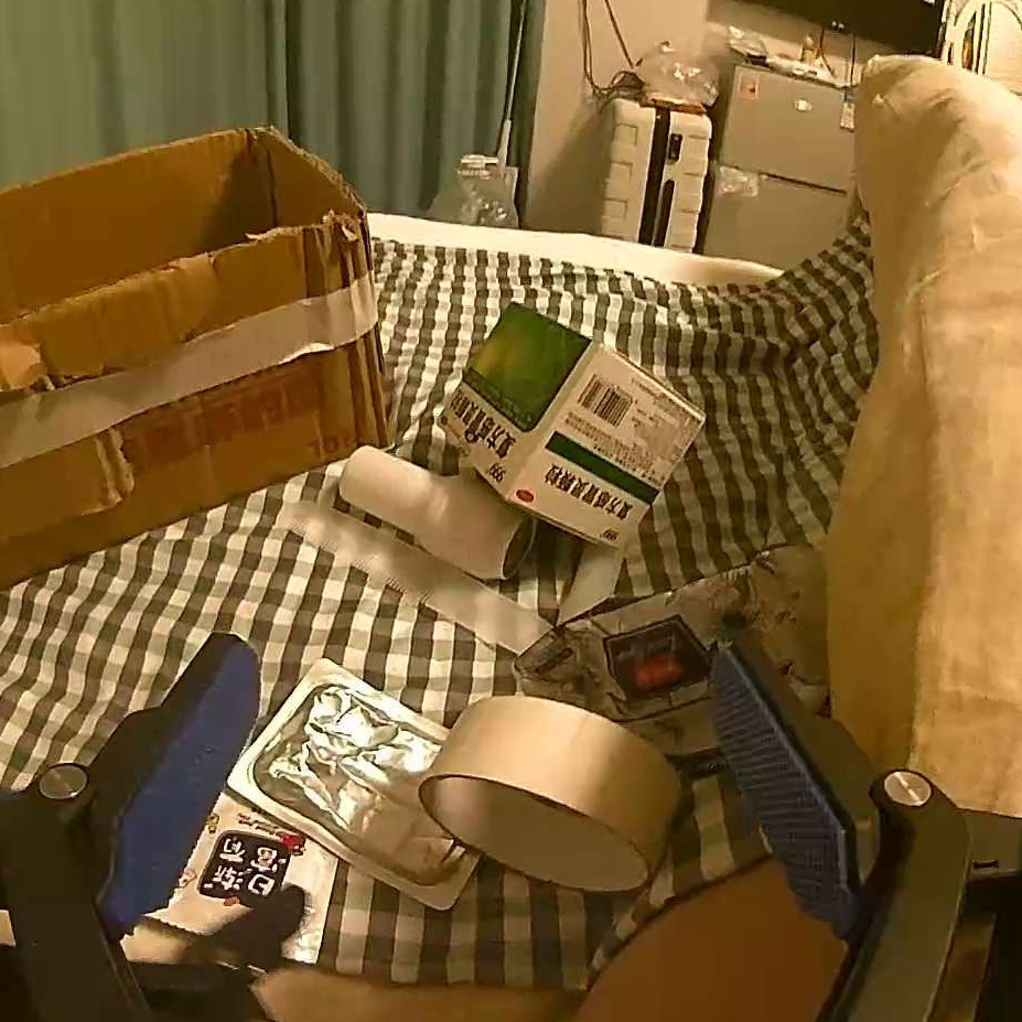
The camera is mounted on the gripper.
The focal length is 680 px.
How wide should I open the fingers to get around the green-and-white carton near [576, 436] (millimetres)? 76 millimetres.
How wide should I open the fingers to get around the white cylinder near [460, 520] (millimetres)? 37 millimetres.
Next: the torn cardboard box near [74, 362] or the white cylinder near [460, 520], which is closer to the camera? The torn cardboard box.
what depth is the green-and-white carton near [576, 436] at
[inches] 11.1 inches.
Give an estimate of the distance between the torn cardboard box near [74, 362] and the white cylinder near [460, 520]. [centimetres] 18.7 centimetres.
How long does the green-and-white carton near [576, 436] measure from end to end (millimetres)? 112 millimetres.
